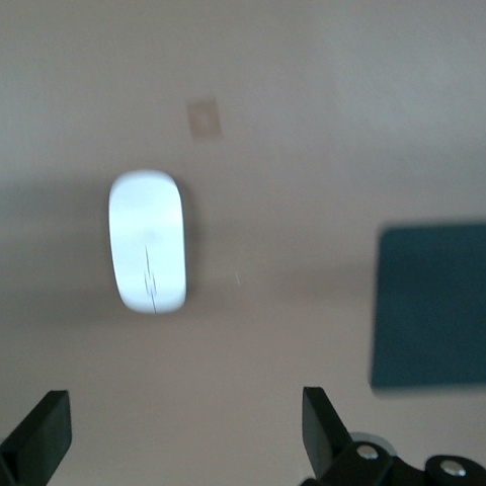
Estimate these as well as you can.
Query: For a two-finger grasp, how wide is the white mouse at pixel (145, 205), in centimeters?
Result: 6.0 cm
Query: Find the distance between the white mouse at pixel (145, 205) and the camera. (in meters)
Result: 0.315 m
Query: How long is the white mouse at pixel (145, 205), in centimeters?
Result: 12.2 cm
